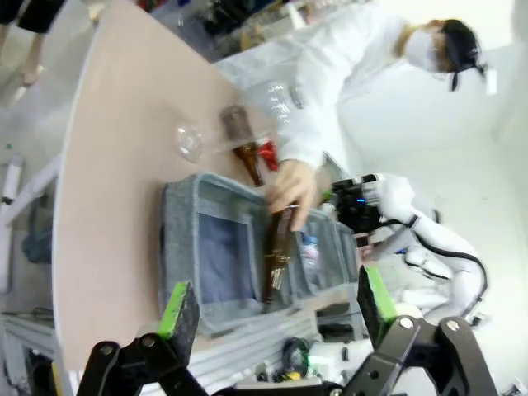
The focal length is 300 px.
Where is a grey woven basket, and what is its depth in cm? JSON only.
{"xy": [215, 219], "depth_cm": 54.0}
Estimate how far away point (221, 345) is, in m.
0.681
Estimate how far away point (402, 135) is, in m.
3.532
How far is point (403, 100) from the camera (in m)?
3.033
